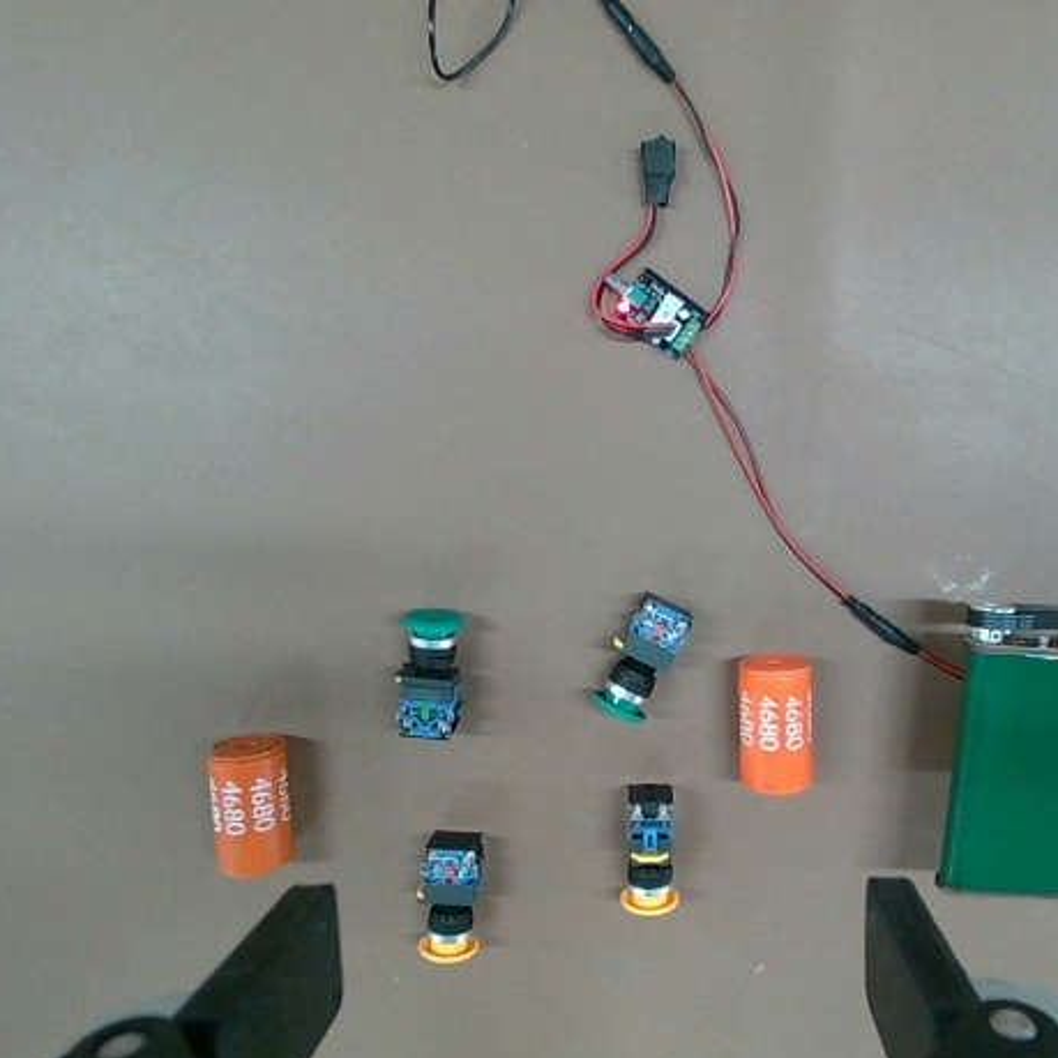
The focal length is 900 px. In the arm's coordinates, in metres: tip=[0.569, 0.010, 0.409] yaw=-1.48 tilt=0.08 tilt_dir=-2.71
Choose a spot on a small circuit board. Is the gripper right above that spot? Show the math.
Small circuit board: at (653, 305)
Where the gripper would land: (632, 556)
Gap right in the image: about 0.016 m
Gap up in the image: about 0.156 m
Image right, in the arm's axes = (cos(yaw), sin(yaw)) = (cos(-1.48), sin(-1.48)) = (0.091, -0.996)
Image up, in the arm's axes = (-sin(yaw), cos(yaw)) = (0.996, 0.091)
Move = gap right * image right + gap up * image up = 0.016 * (0.091, -0.996) + 0.156 * (0.996, 0.091) = (0.157, -0.002) m
Goal = tip + move = (0.569, 0.010) + (0.157, -0.002) = (0.726, 0.008) m
Distance to move = sqrt(0.157^2 + (-0.002)^2) = 0.157 m
Lined up (within 0.02 m)? 0.157 >= 0.02, so no
